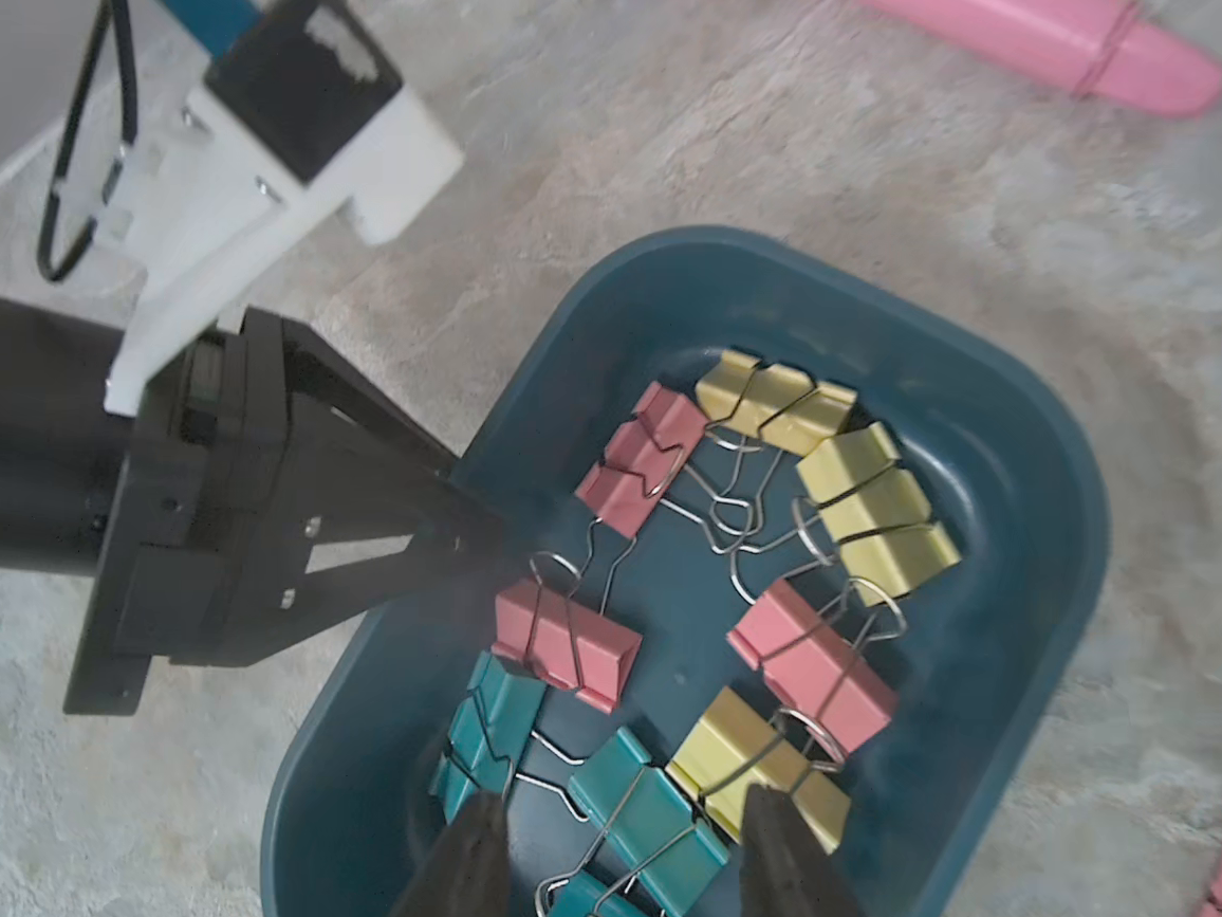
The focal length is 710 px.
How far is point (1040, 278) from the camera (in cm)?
25.6
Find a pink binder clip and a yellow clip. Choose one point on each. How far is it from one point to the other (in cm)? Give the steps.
Pink binder clip: pixel (658, 438), depth ~ 25.3 cm
Yellow clip: pixel (898, 556), depth ~ 22.0 cm
Gap in the image plane ~ 8.0 cm
Depth gap = 25.3 - 22.0 = 3.3 cm
Distance = sqrt(gap in the image plane**2 + depth gap**2) = sqrt(8.0**2 + 3.3**2) = 8.7 cm
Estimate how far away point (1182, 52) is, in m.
0.239
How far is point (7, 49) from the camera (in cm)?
43.7
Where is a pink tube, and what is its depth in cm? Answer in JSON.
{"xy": [1003, 1], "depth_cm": 25.5}
